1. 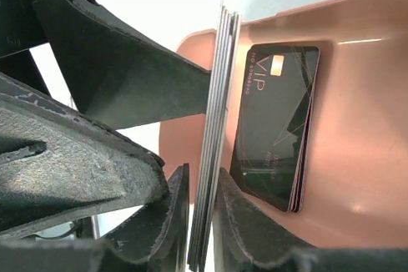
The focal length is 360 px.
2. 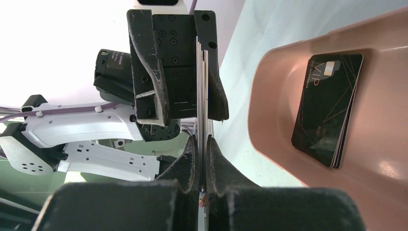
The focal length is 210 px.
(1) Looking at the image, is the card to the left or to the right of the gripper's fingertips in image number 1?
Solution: right
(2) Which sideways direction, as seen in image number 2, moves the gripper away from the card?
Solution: left
